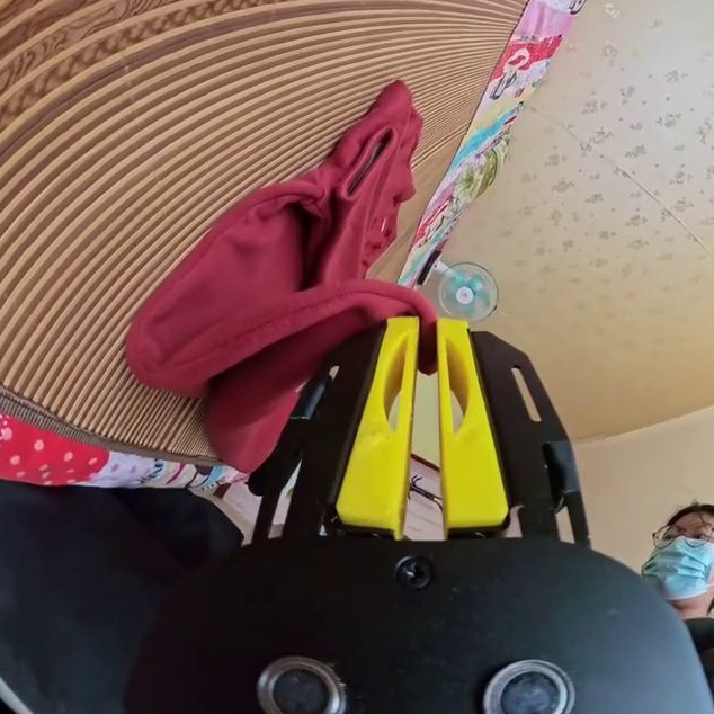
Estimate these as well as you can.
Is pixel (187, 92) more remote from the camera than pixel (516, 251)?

no

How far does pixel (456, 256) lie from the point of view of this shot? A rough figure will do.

178 centimetres

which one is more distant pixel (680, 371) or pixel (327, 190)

pixel (680, 371)

